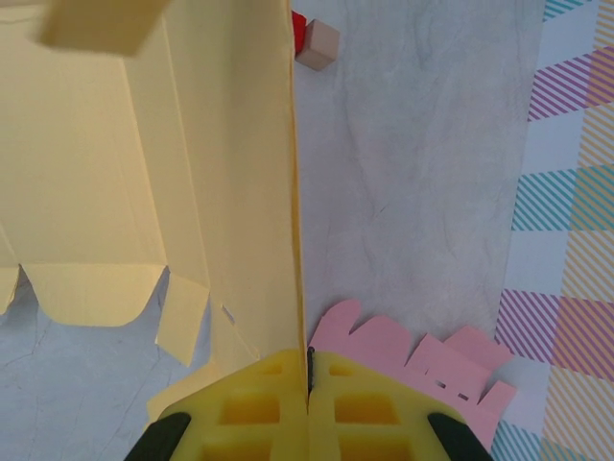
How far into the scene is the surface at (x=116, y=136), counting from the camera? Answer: 18.9 centimeters or so.
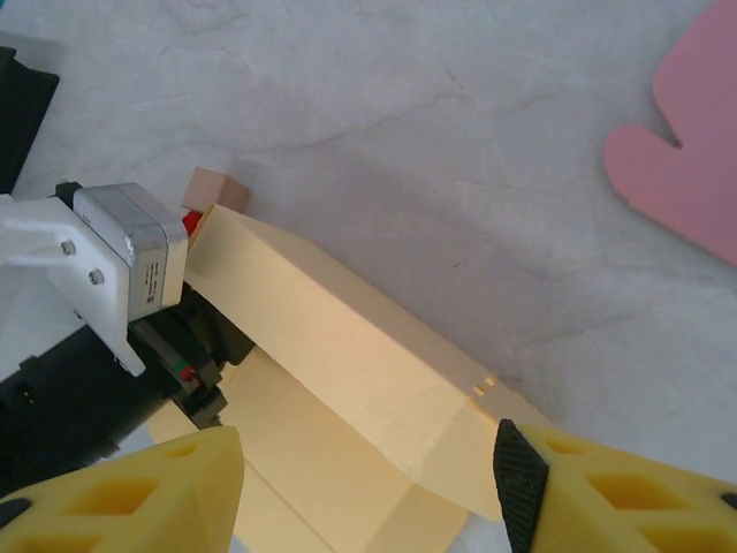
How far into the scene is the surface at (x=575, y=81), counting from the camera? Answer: 27.5 centimeters or so.
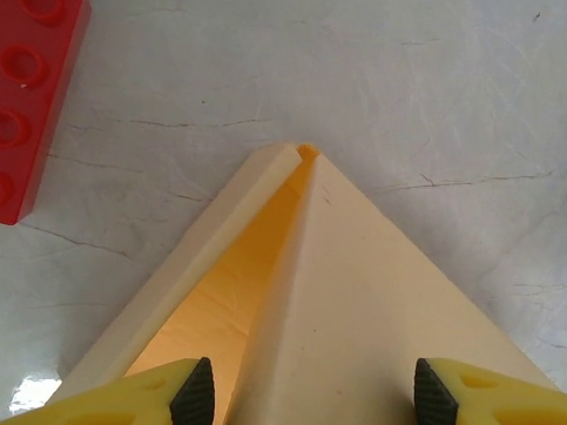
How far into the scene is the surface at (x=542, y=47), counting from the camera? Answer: 18.2 centimeters or so.
